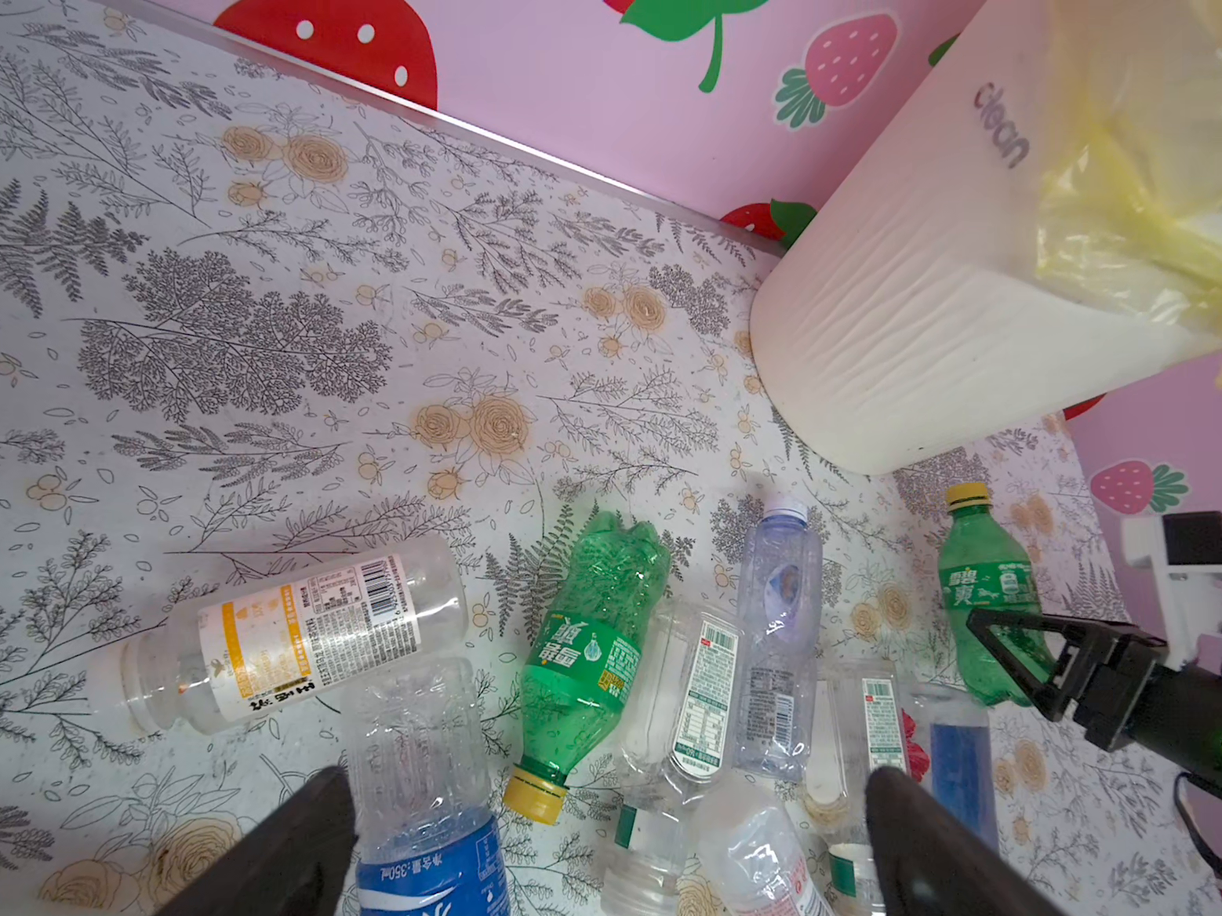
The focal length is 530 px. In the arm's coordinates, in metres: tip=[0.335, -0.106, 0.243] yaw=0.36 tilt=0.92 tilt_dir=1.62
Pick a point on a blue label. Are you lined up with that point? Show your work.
Blue label: pixel (434, 896)
Spot straight below the gripper: (462, 758)
Error right in the picture ~ -0.007 m
Error up in the picture ~ -0.050 m
Picture right, in the arm's axes = (cos(yaw), sin(yaw)) = (cos(0.36), sin(0.36)) = (0.936, 0.352)
Picture up, in the arm's axes = (-sin(yaw), cos(yaw)) = (-0.352, 0.936)
Move = error right * picture right + error up * picture up = -0.007 * (0.936, 0.352) + (-0.050) * (-0.352, 0.936) = (0.011, -0.049) m
Goal = tip + move = (0.335, -0.106) + (0.011, -0.049) = (0.346, -0.155) m
Length of the move = sqrt(0.011**2 + (-0.049)**2) = 0.050 m
Lined up (within 0.02 m)? 0.050 >= 0.02, so no
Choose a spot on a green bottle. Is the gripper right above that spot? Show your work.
Green bottle: pixel (586, 652)
Spot straight below the gripper: (462, 758)
Error right in the picture ~ 0.058 m
Error up in the picture ~ 0.047 m
Picture right, in the arm's axes = (cos(yaw), sin(yaw)) = (cos(0.36), sin(0.36)) = (0.936, 0.352)
Picture up, in the arm's axes = (-sin(yaw), cos(yaw)) = (-0.352, 0.936)
Move = error right * picture right + error up * picture up = 0.058 * (0.936, 0.352) + 0.047 * (-0.352, 0.936) = (0.038, 0.064) m
Goal = tip + move = (0.335, -0.106) + (0.038, 0.064) = (0.373, -0.042) m
Length of the move = sqrt(0.038**2 + 0.064**2) = 0.074 m
Lined up (within 0.02 m)? 0.074 >= 0.02, so no
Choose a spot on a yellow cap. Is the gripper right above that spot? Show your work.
Yellow cap: pixel (534, 795)
Spot straight below the gripper: (462, 758)
Error right in the picture ~ 0.039 m
Error up in the picture ~ -0.017 m
Picture right, in the arm's axes = (cos(yaw), sin(yaw)) = (cos(0.36), sin(0.36)) = (0.936, 0.352)
Picture up, in the arm's axes = (-sin(yaw), cos(yaw)) = (-0.352, 0.936)
Move = error right * picture right + error up * picture up = 0.039 * (0.936, 0.352) + (-0.017) * (-0.352, 0.936) = (0.042, -0.002) m
Goal = tip + move = (0.335, -0.106) + (0.042, -0.002) = (0.377, -0.108) m
Length of the move = sqrt(0.042**2 + (-0.002)**2) = 0.042 m
Lined up (within 0.02 m)? 0.042 >= 0.02, so no
